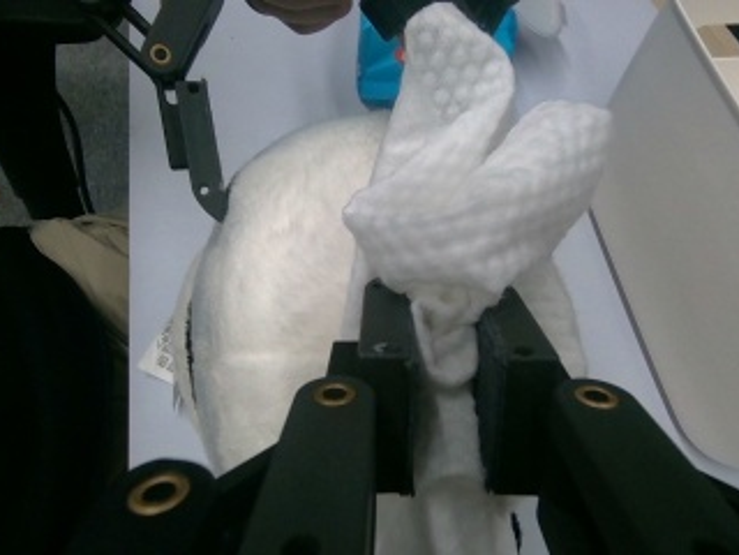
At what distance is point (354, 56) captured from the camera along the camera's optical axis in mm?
433

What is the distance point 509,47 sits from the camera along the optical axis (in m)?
0.387

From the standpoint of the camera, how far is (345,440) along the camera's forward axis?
0.061 metres

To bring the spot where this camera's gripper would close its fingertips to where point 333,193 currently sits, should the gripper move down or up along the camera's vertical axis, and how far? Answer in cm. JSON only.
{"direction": "up", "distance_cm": 3.0}

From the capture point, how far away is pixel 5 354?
33.9 centimetres

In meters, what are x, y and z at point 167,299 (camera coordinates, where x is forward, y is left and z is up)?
(0.319, 0.127, -0.014)

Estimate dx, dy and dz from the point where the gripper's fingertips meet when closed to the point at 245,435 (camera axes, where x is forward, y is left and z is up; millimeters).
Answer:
(10, 42, -30)

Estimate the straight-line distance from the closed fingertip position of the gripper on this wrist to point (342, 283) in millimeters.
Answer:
21

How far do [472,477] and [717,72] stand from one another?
24.6 cm

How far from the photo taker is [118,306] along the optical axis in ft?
1.384

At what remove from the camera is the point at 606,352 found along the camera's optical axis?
31.8 centimetres

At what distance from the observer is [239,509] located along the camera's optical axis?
6.4 cm

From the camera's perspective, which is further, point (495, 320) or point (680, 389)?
point (680, 389)

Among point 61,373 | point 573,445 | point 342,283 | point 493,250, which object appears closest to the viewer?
point 573,445

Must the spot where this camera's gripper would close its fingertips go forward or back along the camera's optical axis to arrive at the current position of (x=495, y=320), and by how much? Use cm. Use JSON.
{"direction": "back", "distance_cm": 2.6}

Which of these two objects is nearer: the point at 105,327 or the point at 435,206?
the point at 435,206

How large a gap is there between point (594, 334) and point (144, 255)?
300mm

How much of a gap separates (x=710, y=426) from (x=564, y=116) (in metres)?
0.263

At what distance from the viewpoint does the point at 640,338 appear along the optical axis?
324 mm

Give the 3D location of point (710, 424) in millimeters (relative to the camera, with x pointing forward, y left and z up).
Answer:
(266, -186, -80)

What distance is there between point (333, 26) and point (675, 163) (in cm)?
31.4

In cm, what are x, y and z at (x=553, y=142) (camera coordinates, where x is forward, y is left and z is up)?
(8.0, -3.0, 2.2)

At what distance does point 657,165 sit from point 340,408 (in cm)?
28.8

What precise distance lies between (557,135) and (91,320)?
41.6 centimetres

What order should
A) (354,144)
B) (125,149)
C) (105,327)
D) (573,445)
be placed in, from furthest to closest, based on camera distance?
(125,149), (105,327), (354,144), (573,445)

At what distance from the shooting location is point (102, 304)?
0.421 meters

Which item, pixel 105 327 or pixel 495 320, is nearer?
pixel 495 320
